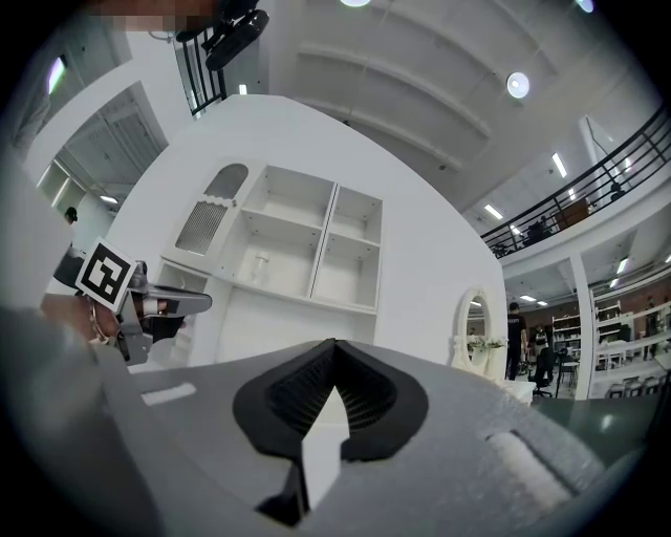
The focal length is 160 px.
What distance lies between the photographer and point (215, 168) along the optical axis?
0.65 metres

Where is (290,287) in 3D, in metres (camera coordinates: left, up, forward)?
(0.229, -0.125, 0.806)

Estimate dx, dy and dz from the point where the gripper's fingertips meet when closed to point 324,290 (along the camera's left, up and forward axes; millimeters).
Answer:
(48, -87, 734)

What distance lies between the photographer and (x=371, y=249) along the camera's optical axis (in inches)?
30.04

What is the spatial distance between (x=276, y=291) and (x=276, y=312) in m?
0.26

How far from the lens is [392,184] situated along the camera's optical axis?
1.23 metres

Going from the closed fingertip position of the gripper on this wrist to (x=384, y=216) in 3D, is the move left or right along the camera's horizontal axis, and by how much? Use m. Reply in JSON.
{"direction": "right", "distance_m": 0.266}

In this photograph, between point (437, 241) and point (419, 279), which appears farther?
point (437, 241)

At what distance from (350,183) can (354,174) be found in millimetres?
117

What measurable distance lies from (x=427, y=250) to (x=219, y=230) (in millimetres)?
1289

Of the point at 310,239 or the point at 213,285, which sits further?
the point at 310,239

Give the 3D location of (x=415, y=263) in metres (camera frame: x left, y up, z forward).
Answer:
(-0.559, 0.001, 1.023)

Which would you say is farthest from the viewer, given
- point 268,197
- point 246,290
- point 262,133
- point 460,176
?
point 460,176

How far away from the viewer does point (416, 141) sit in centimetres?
335.7

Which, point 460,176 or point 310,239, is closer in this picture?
point 310,239

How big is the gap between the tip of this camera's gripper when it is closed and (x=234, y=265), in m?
0.76

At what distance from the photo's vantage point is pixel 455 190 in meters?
3.86

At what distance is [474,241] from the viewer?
134.7 cm

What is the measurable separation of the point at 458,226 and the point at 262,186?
5.693 feet

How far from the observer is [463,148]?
10.046 feet

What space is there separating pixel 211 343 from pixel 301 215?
2.743 ft

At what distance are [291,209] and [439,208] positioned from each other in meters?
1.35

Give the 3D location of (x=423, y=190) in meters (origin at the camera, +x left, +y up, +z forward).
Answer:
(-0.858, 0.715, 1.341)

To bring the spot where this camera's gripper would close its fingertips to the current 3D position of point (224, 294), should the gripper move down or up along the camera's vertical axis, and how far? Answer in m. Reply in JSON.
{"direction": "down", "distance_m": 0.088}

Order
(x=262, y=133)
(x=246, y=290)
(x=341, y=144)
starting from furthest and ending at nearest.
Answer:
1. (x=341, y=144)
2. (x=262, y=133)
3. (x=246, y=290)

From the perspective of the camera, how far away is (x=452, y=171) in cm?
369.3

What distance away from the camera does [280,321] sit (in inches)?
29.67
